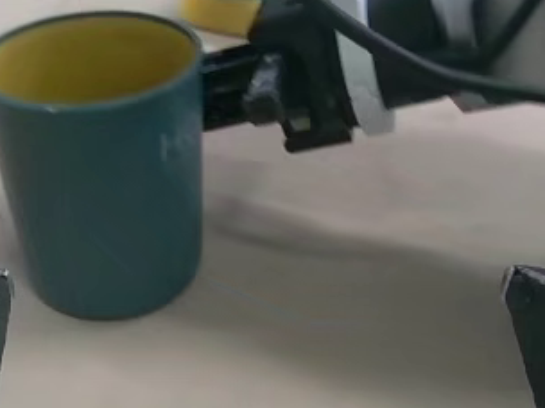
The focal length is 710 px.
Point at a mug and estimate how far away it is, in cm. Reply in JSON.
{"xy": [92, 160], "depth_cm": 22.6}
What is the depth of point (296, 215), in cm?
31.1
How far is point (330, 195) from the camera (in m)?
0.32
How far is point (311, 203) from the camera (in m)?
0.32
